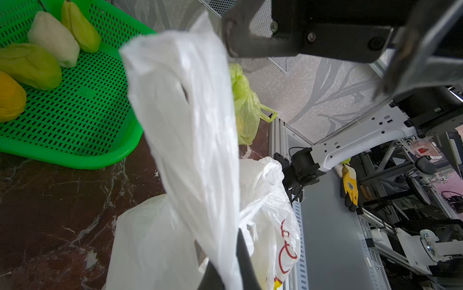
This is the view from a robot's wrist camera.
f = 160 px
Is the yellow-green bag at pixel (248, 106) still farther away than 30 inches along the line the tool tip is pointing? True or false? False
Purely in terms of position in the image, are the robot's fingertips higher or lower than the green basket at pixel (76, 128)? Lower
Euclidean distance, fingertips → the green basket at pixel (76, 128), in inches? ~14.7 inches
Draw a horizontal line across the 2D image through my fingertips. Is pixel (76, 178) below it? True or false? False
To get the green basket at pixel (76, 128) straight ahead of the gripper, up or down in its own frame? Down
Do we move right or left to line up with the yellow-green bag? Right
